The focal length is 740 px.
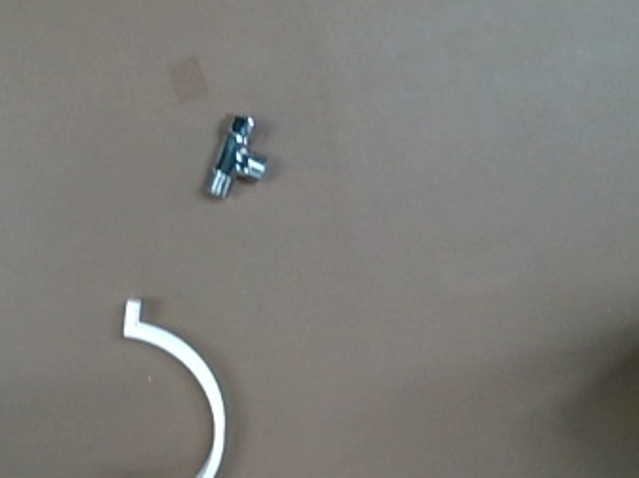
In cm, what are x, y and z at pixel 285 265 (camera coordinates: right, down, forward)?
(-2.7, 2.0, 55.4)

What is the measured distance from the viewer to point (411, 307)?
1.857 ft

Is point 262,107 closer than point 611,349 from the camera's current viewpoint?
Yes

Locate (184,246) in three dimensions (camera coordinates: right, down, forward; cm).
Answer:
(-10.1, 0.6, 54.4)

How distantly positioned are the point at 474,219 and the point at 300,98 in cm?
15.6

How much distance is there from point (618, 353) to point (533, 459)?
4.09 inches

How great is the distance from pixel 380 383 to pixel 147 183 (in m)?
0.231

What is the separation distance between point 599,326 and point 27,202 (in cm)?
43.9

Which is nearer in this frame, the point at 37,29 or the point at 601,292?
the point at 37,29

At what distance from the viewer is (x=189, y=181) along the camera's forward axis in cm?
54.3

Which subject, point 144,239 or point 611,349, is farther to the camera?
point 611,349

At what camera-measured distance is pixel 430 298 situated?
568 mm

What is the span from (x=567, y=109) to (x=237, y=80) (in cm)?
24.1

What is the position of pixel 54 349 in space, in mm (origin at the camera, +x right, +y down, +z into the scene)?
(-200, 83, 535)

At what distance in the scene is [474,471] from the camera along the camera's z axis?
0.577 meters

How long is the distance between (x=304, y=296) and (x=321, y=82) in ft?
0.511

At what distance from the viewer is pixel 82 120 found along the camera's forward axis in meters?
0.532

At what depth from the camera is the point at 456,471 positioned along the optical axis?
57.5cm

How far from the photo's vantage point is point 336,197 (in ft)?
1.825

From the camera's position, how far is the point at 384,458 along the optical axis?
568mm

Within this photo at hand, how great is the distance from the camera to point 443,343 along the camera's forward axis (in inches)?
22.45
